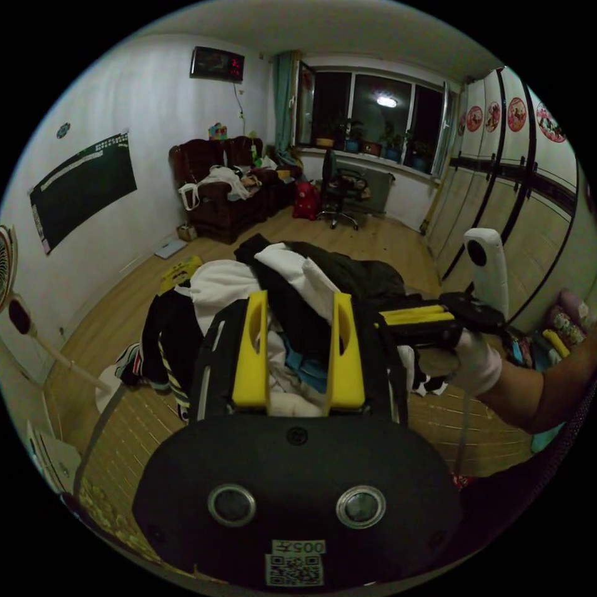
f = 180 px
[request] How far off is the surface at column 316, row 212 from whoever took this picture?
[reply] Maybe 320.4 centimetres.
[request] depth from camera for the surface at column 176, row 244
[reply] Close to 252.6 centimetres.
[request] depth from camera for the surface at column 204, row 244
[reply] Around 250.5 centimetres.
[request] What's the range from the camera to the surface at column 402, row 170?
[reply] The depth is 285.2 centimetres.
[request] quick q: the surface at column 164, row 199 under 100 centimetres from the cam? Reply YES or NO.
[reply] NO
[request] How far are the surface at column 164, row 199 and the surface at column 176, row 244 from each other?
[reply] Best guess: 82.3 centimetres.
